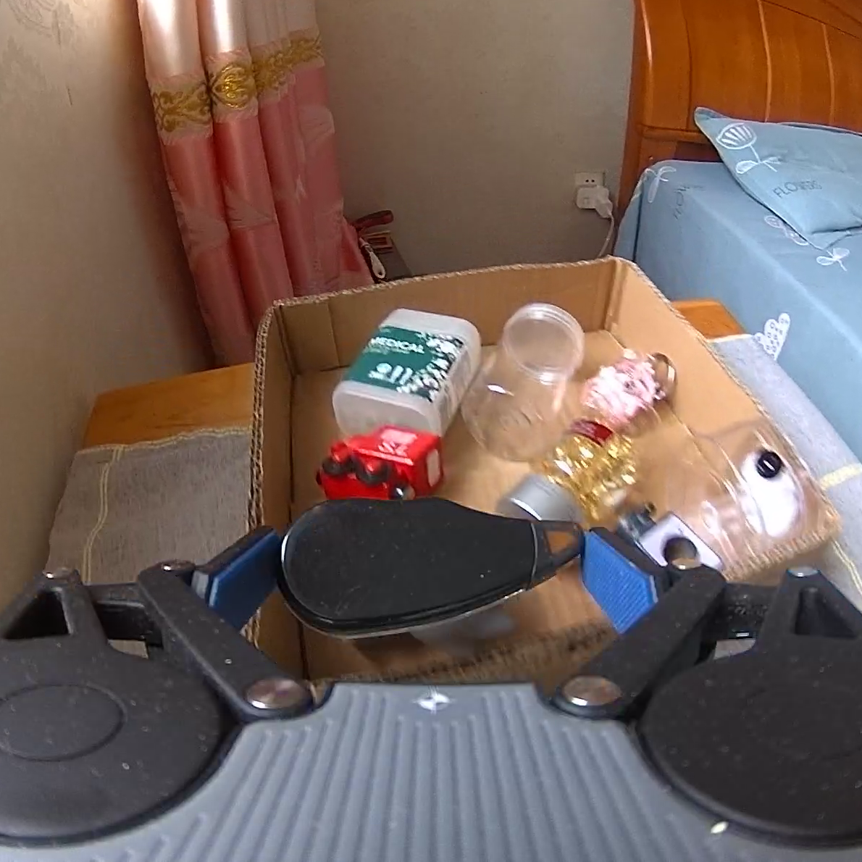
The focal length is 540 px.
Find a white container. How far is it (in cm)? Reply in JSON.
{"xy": [416, 366], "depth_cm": 30.1}
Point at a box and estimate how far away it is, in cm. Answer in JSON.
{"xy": [308, 340], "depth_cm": 34.9}
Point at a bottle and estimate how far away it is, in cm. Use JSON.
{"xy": [582, 484], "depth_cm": 24.0}
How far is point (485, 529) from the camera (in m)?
0.136
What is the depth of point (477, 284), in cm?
35.0
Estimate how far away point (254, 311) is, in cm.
65.8
